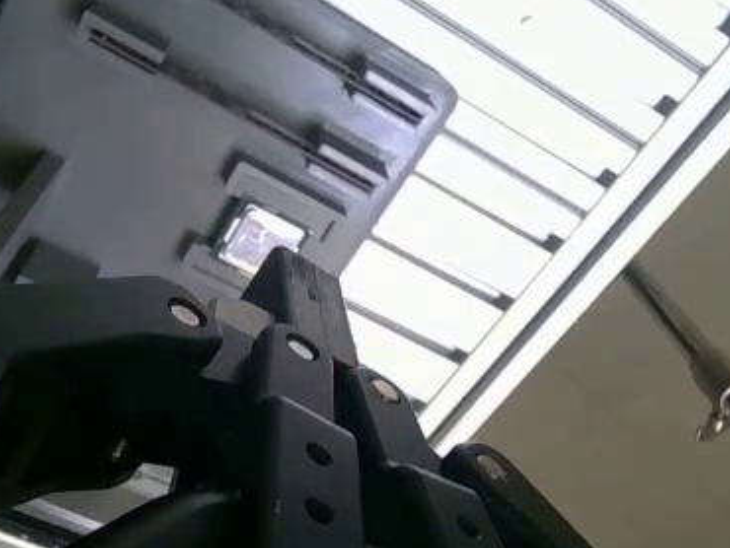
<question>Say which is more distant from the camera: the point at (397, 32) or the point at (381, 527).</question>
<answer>The point at (397, 32).</answer>
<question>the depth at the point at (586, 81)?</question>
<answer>0.368 metres.</answer>
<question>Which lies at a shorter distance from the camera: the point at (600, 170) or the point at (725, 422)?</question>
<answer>The point at (600, 170).</answer>
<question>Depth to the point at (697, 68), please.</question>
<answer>0.371 metres.</answer>
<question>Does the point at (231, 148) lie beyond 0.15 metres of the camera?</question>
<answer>Yes.</answer>
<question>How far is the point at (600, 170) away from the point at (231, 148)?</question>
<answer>0.176 metres.</answer>
